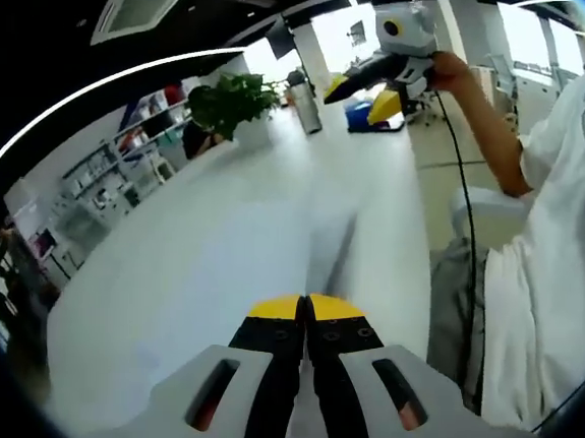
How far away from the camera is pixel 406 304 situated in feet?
0.570

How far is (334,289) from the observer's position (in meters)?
0.221

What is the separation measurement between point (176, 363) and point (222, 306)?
4.06 inches

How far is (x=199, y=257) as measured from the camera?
1.165 ft

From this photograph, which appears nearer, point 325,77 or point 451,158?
point 451,158

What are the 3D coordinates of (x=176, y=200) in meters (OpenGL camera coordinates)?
(-0.418, 0.060, -0.694)

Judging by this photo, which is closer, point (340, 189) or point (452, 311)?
point (452, 311)

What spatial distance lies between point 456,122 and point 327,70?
10.892ft

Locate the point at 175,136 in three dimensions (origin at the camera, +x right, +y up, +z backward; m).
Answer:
(-2.310, 1.563, -3.540)

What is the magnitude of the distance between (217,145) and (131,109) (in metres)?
4.799

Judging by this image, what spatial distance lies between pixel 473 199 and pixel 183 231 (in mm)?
637

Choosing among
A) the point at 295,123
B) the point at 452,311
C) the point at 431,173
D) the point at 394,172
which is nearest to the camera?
the point at 452,311

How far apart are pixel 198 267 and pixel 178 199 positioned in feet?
1.503

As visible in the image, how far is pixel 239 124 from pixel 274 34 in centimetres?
180.6

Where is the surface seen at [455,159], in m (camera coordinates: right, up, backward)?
(1.612, 0.571, -1.625)

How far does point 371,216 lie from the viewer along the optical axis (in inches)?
11.30

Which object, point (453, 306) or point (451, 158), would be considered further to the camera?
point (451, 158)

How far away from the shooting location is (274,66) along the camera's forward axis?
4.551 meters

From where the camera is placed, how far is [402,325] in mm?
159

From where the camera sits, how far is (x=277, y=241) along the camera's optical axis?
1.049 feet

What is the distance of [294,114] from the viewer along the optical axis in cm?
126.7

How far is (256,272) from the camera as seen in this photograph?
0.280 metres

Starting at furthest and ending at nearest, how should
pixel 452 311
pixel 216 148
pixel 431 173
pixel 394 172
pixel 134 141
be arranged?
pixel 134 141, pixel 431 173, pixel 216 148, pixel 394 172, pixel 452 311
